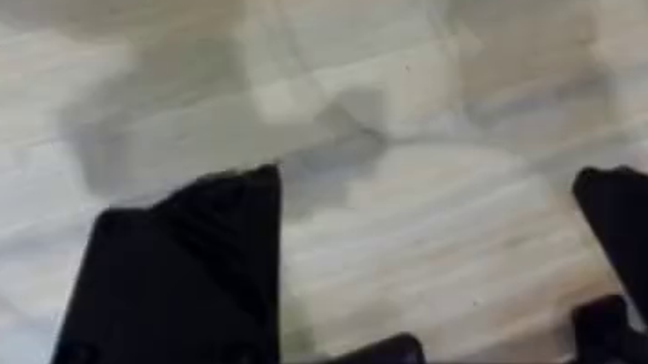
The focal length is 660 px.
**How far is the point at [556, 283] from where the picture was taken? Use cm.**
52.3

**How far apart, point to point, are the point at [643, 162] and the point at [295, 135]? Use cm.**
27.9

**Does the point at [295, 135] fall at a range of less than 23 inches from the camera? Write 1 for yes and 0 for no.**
1

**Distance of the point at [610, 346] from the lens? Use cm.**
51.8

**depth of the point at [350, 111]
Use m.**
0.443

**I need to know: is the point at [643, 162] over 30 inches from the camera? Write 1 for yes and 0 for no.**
0

